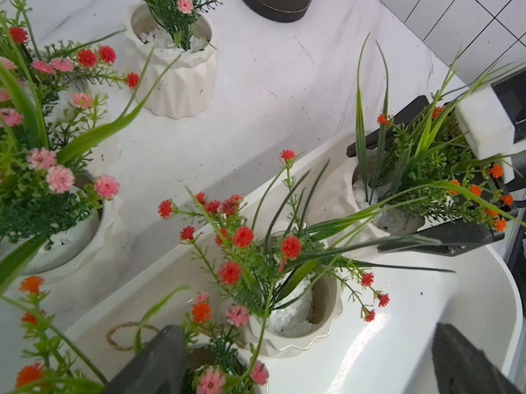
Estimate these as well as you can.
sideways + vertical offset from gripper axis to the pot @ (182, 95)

12.1 centimetres to the left / 1.1 centimetres up

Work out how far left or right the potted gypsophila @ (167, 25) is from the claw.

12.1 centimetres to the left

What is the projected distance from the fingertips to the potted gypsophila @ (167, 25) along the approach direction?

23.6 centimetres

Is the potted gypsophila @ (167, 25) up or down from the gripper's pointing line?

up

